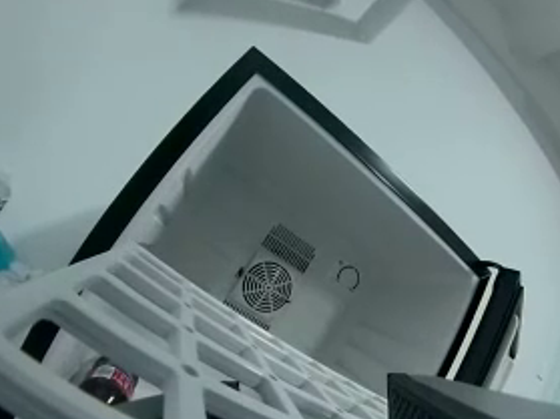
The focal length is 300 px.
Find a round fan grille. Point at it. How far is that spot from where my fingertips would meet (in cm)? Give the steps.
Where the fingertips would meet: at (332, 364), depth ≈ 11.0 cm
Round fan grille: at (263, 285), depth ≈ 46.5 cm
Forward = object depth − fingertip depth = 46.5 − 11.0 = 35.5 cm
Right of the fingertips ≈ -8.2 cm
Down from the fingertips ≈ 4.1 cm
Total distance = √(forward² + right² + down²) = √(35.5² + (-8.2)² + 4.1²) = 36.7 cm
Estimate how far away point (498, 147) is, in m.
1.267
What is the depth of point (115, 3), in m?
0.563
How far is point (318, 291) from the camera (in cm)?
50.6
